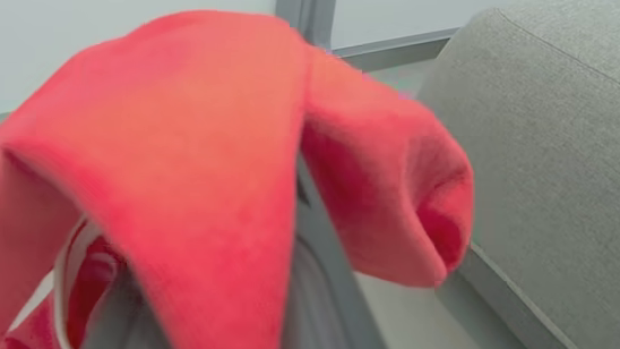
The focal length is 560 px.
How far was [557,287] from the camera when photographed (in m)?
0.546

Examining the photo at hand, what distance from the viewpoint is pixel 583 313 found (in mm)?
531

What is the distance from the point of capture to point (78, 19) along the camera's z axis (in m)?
0.655

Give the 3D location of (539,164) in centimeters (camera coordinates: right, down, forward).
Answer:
(19.7, -1.1, 52.6)

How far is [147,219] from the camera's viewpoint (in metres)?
0.067

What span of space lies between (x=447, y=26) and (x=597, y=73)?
0.619 metres

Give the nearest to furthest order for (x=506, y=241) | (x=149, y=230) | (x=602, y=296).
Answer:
(x=149, y=230) → (x=602, y=296) → (x=506, y=241)

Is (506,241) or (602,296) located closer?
(602,296)

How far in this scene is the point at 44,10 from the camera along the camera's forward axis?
2.039 feet

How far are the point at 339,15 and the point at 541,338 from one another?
21.68 inches

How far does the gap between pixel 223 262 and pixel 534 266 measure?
1.768 feet

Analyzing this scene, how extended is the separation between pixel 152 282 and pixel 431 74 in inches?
23.64

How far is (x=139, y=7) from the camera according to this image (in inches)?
27.30

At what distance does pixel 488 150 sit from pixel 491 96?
0.051 metres

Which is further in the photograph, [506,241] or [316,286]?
[506,241]

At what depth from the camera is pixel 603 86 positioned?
0.492m

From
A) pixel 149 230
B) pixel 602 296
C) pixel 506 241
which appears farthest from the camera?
pixel 506 241

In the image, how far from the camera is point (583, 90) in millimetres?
500

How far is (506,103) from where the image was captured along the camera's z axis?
0.545 metres

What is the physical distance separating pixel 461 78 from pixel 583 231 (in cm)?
17.8

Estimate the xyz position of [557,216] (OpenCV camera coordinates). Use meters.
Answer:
(0.209, 0.034, 0.524)

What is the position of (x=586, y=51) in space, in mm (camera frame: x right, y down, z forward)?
(237, -108, 511)
